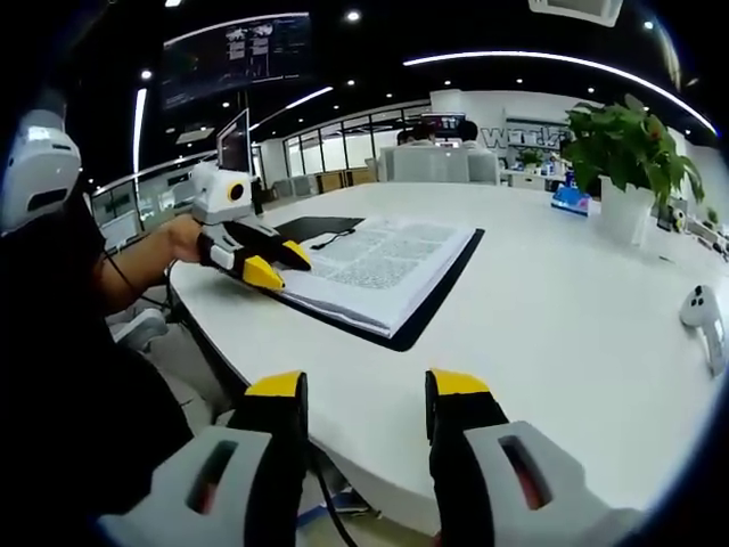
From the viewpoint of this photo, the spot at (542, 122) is 307.4 cm away.
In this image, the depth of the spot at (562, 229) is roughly 37.0 cm.
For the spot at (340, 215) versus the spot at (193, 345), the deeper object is the spot at (340, 215).
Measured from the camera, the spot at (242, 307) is 25.0 cm away.
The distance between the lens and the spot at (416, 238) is 35.1 cm.
